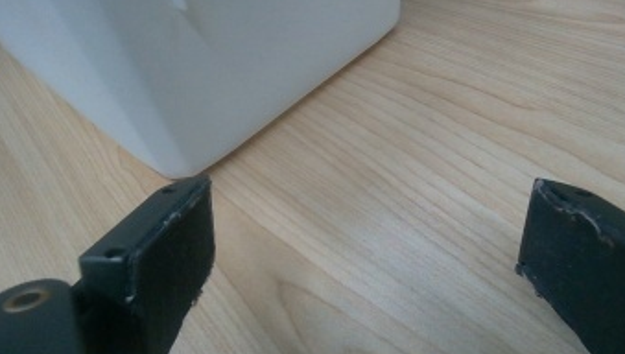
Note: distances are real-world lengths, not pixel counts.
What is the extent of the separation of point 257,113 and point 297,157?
0.083 ft

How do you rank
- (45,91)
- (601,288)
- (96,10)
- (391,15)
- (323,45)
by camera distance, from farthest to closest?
(45,91)
(391,15)
(323,45)
(96,10)
(601,288)

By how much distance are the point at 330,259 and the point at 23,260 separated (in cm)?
11.8

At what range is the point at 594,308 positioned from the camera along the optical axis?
7.3 centimetres

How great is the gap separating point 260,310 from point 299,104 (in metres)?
0.104

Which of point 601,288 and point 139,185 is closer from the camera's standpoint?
point 601,288

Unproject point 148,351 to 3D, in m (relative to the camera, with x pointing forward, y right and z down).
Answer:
(0.069, -0.028, 0.030)

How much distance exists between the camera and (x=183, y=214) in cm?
8.3

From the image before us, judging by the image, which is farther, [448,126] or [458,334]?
[448,126]

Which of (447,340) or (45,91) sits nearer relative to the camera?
(447,340)

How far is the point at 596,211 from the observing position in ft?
0.247

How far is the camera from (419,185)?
15.2cm

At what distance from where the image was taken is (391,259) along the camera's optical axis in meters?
0.133

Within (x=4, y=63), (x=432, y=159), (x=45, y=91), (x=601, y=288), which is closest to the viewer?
(x=601, y=288)

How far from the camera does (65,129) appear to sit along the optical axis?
208mm

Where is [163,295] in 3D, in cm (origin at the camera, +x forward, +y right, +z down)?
(7.4, -2.7, 2.2)

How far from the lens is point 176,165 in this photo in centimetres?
15.5

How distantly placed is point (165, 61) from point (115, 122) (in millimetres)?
43

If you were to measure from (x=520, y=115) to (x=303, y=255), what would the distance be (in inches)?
4.42

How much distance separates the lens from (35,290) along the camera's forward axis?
64mm

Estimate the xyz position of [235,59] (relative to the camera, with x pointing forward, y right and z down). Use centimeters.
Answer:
(14.9, -2.8, -4.3)

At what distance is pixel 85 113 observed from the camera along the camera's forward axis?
19.7 cm

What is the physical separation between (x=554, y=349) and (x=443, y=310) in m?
0.031
